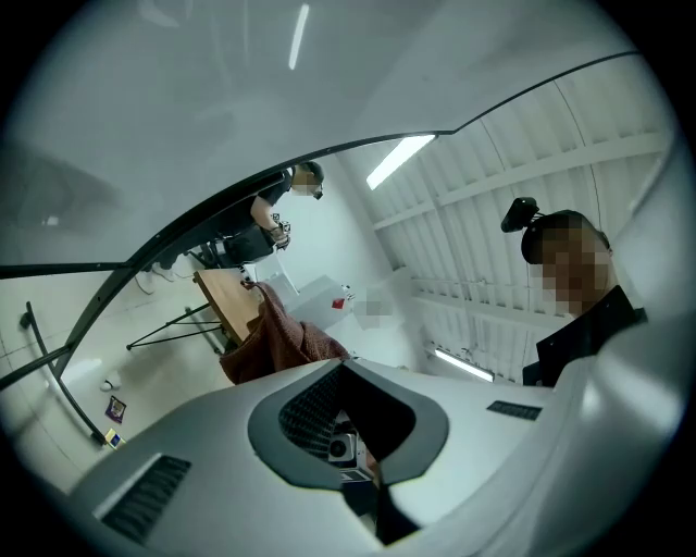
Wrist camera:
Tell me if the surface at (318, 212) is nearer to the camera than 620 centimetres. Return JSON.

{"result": true}

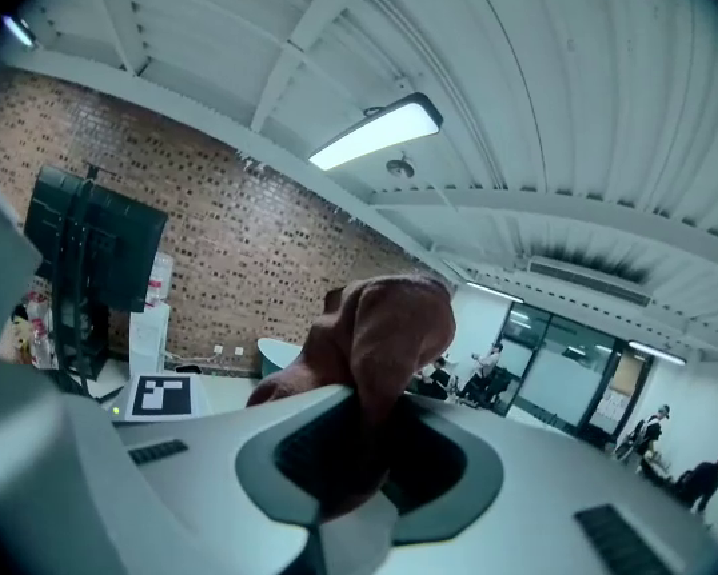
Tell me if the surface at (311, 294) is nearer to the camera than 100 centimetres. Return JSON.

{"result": false}

